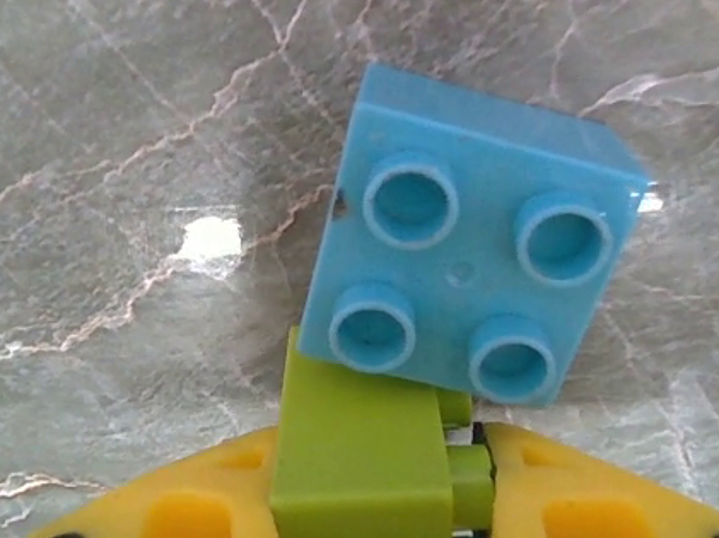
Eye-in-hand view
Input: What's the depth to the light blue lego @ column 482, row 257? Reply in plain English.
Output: 7.2 centimetres, roughly.
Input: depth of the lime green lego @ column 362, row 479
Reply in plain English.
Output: Around 7.3 centimetres.
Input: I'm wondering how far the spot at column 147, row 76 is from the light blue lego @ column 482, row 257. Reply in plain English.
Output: approx 4.8 centimetres
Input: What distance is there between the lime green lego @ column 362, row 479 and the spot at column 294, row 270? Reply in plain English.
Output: About 3.4 centimetres, straight-line.
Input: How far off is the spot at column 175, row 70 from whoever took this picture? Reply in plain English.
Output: That's 8.4 centimetres.
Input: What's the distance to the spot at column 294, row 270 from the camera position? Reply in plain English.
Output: Roughly 9.7 centimetres from the viewpoint.
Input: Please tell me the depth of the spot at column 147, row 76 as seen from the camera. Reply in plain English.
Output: Approximately 8.4 centimetres.
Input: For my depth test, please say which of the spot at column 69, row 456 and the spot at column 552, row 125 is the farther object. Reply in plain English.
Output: It's the spot at column 69, row 456.
